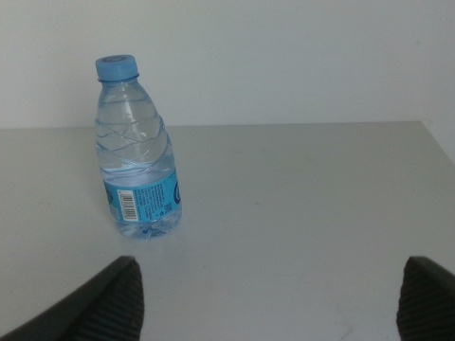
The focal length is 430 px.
Can you work out the 3D position of the bottle relative to the camera? Please use x right, y down, z forward and give the numbers in cm.
(-9.3, -1.5, 36.5)
What are the camera-frame x, y, z coordinates of the printed label, in cm? The axes are x right, y down, z forward.
(-9.2, 2.8, 38.5)
